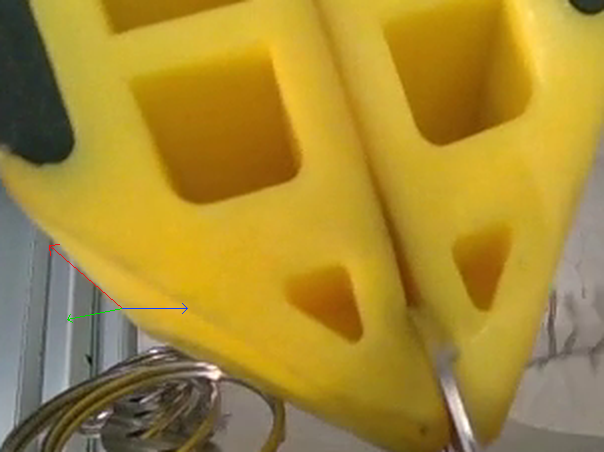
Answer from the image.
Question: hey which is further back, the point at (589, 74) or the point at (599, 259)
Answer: the point at (599, 259)

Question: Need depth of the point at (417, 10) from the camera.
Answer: 61 mm

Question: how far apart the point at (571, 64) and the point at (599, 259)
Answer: 203 mm

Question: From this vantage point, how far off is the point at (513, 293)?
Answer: 60 mm

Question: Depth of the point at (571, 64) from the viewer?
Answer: 61 mm

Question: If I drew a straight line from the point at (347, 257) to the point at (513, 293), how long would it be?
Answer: 14 mm

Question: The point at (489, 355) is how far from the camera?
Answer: 60 mm

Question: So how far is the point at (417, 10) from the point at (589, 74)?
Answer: 15 mm

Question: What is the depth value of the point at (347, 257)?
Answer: 59 mm

